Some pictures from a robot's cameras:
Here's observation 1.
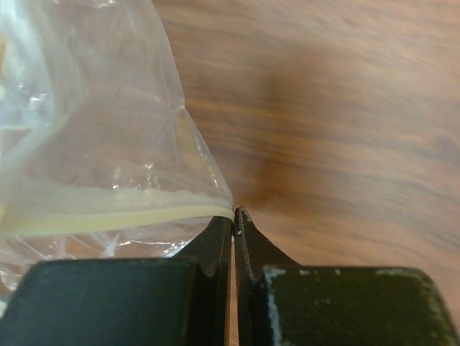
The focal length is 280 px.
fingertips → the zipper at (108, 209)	95 mm
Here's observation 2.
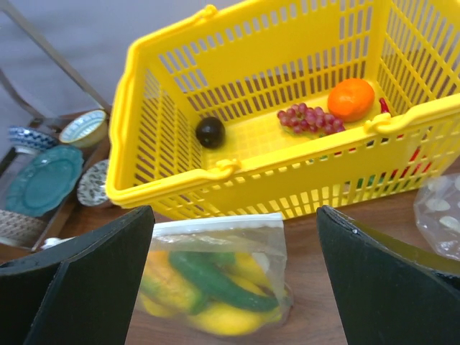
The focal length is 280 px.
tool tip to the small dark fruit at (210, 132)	438 mm
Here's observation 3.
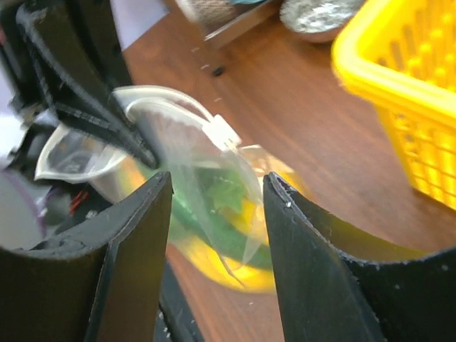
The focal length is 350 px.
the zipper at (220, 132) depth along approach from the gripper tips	35 mm
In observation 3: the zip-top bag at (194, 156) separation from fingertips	59 mm
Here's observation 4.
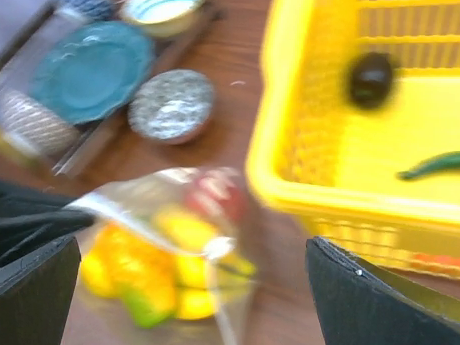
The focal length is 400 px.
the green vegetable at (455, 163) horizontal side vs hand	right
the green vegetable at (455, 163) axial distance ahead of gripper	215 mm
